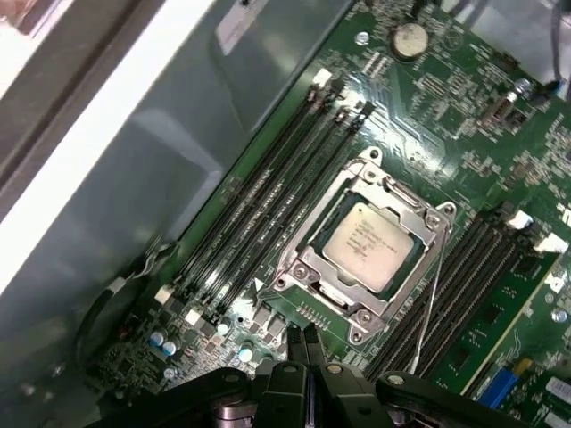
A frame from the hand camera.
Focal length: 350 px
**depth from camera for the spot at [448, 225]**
The z-distance from the camera to the spot at [448, 225] is 206 mm.

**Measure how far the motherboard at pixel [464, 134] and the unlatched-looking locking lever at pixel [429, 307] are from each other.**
A straight line from the motherboard at pixel [464, 134] to the unlatched-looking locking lever at pixel [429, 307] would be 106 mm long.

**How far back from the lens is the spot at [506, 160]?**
The range from the camera to the spot at [506, 160] is 212 mm.

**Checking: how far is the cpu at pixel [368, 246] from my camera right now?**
The distance between the lens and the cpu at pixel [368, 246] is 202 mm.

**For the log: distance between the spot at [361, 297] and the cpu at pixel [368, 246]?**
The segment joining the spot at [361, 297] and the cpu at pixel [368, 246] has a length of 29 mm.

